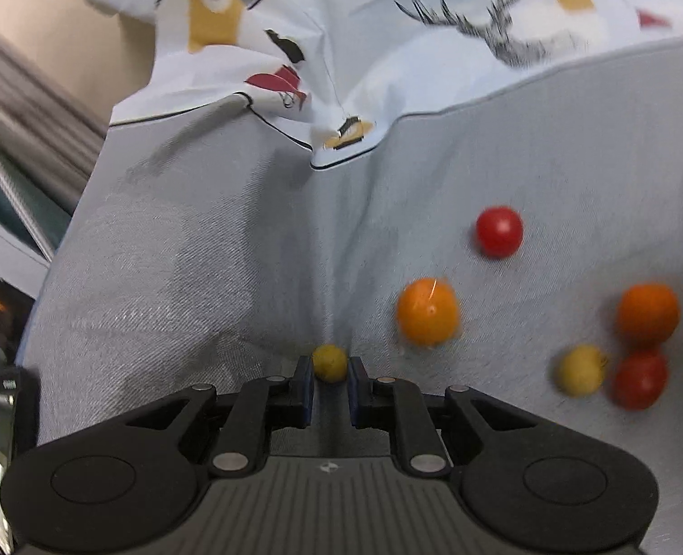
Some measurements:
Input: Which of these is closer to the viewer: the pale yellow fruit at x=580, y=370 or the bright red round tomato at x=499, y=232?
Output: The pale yellow fruit
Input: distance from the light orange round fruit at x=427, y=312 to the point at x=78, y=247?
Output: About 19.5 cm
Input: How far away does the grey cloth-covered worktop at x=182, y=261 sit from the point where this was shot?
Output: About 14.6 cm
